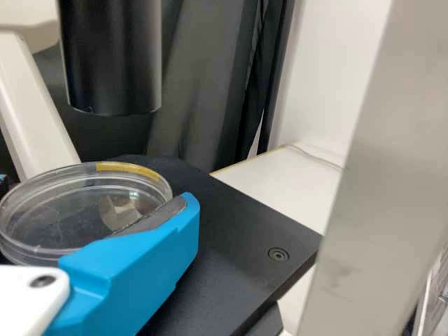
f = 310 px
1. What's the straight distance from the spot at <326, 123> over to the spot at <303, 14> (meters)? Return JSON.
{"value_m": 0.290}
2. Depth to the spot at <295, 34>, please. I need it in meters. Return JSON.
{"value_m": 0.854}
3. Is the gap between the camera and the spot at <326, 123> smaller than 0.4m? Return JSON.
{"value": false}
